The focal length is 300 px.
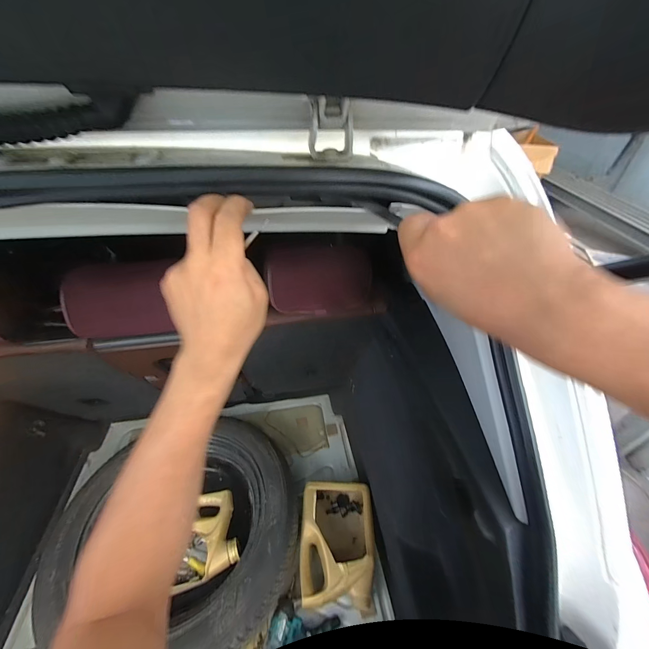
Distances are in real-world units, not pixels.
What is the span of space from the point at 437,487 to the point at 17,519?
1183 millimetres

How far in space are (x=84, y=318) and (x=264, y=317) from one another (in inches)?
21.58

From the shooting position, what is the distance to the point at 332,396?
1263mm

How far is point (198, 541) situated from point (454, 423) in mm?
824

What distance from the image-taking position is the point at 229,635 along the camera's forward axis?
661 mm

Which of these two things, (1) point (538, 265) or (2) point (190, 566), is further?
(2) point (190, 566)

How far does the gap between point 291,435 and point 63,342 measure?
2.541 feet

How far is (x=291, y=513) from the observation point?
2.789 ft

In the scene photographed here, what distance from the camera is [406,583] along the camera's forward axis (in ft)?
2.324

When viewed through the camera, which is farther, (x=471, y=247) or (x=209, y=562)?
(x=209, y=562)

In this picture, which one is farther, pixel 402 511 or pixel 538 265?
pixel 402 511

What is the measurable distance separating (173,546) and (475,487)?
1.183ft

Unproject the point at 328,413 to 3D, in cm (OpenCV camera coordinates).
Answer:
(1.6, 36.6, 123.1)

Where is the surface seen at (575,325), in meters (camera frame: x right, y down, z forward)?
(0.122, 0.001, 0.145)

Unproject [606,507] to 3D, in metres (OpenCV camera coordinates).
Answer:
(0.336, 0.217, 0.354)

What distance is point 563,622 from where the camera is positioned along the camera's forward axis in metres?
0.362

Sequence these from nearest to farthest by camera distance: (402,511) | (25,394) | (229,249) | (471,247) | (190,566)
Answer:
(471,247) → (229,249) → (402,511) → (190,566) → (25,394)

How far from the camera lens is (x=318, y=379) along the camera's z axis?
109.4 cm

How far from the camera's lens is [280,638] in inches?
28.19

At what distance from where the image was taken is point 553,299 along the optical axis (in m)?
0.149

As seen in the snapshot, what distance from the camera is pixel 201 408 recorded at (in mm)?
242

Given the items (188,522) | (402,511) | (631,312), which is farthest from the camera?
(402,511)

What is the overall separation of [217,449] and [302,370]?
0.399m
